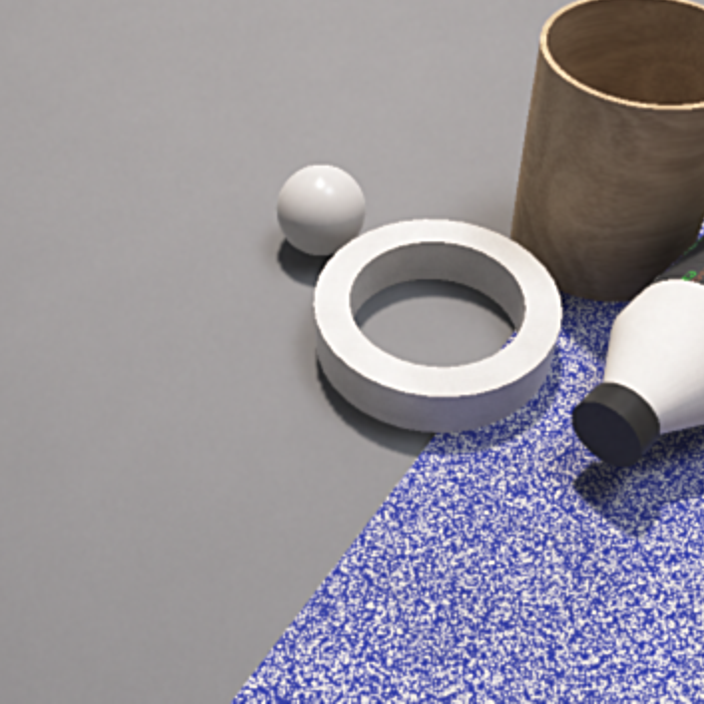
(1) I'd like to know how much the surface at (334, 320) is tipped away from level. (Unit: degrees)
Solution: 0
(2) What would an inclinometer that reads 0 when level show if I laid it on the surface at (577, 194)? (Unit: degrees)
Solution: 89
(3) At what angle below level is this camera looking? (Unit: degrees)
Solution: 49
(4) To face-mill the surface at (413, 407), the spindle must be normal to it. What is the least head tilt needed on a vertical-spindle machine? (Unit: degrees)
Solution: 90
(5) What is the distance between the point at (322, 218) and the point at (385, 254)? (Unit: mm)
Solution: 34
